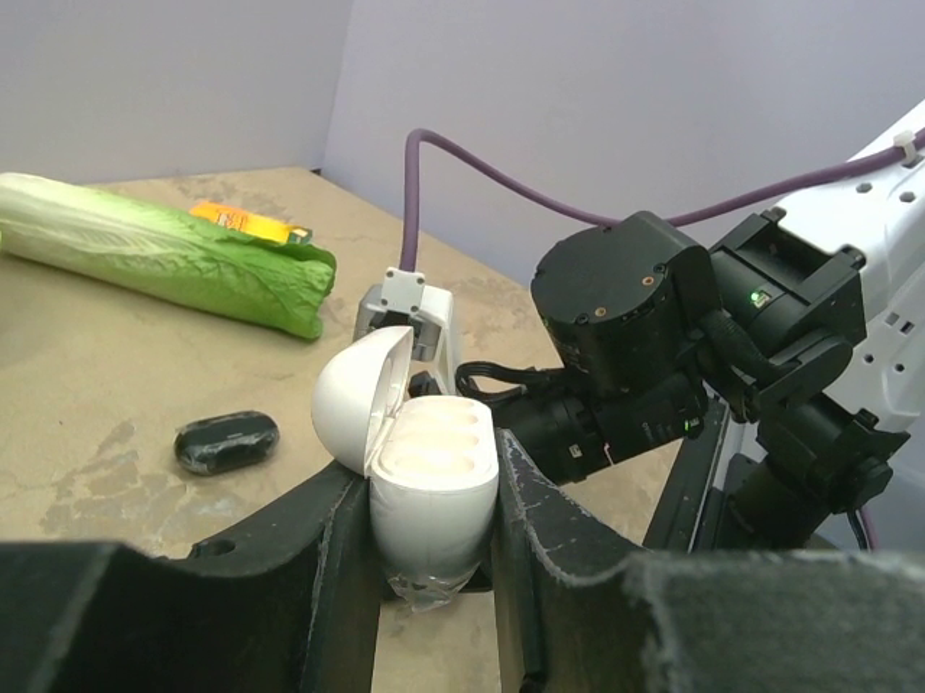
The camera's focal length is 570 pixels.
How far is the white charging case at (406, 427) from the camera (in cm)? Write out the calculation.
Real size ≈ 4.8 cm
Edge pixels: (360, 340), (477, 562)
Size in the image = √((477 - 360)² + (562 - 340)²) = 251 px
Depth = focal length × real size / size in the image = 570 × 4.8 / 251 = 10.9 cm
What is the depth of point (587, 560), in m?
0.068
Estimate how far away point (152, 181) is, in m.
0.699
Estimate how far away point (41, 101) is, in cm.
56.3
